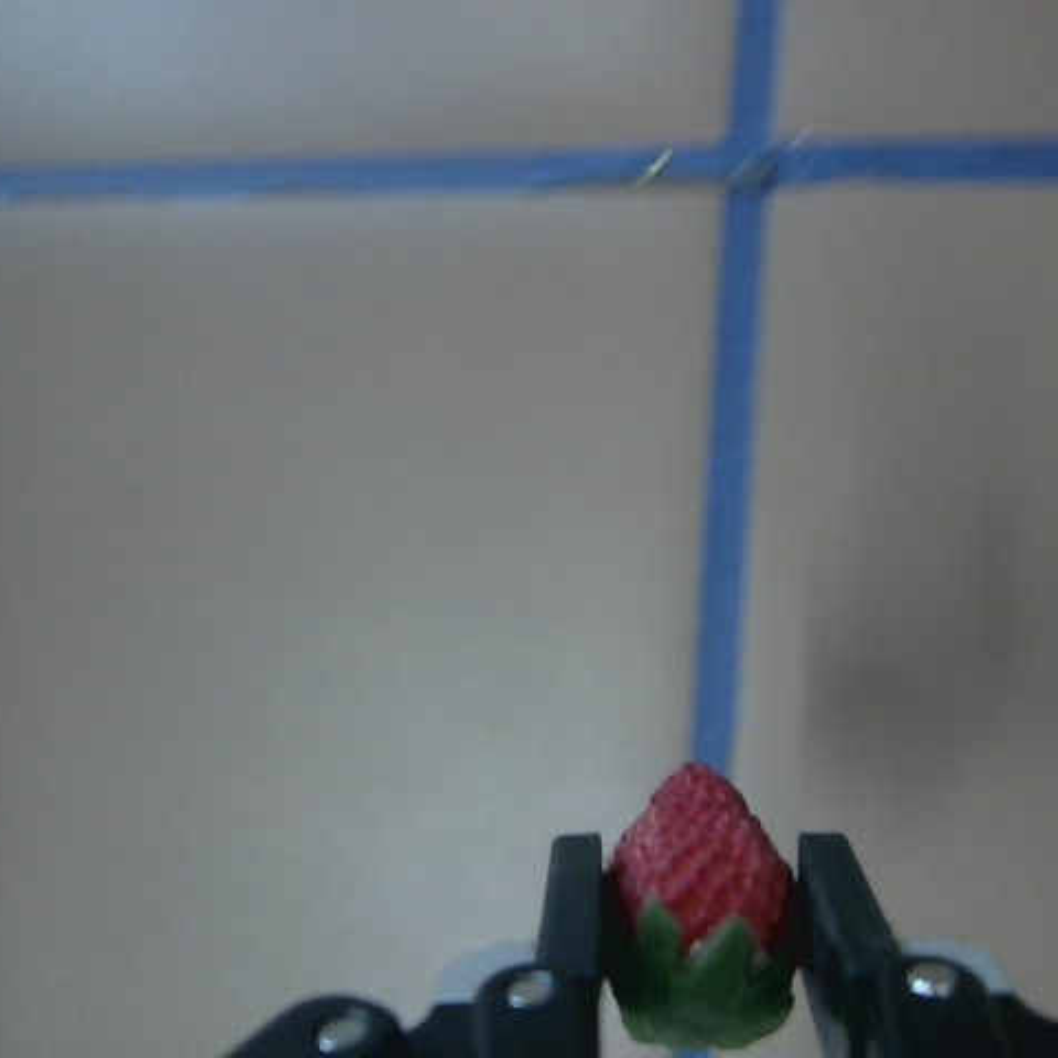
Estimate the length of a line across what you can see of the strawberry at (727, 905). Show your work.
Real span: about 2.4 cm
Edges: (613, 905), (790, 905)
Span in the image = 790 - 613 = 177 px
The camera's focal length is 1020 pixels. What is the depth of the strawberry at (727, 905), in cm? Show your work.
Distance from the camera = focal length * real span / span in the image = 1020 * 2.4 / 177 = 13.8 cm
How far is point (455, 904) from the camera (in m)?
0.228
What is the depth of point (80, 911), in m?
0.251
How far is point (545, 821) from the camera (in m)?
0.223
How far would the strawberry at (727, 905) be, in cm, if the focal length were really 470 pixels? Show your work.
Distance from the camera = focal length * real span / span in the image = 470 * 2.4 / 177 = 6.4 cm
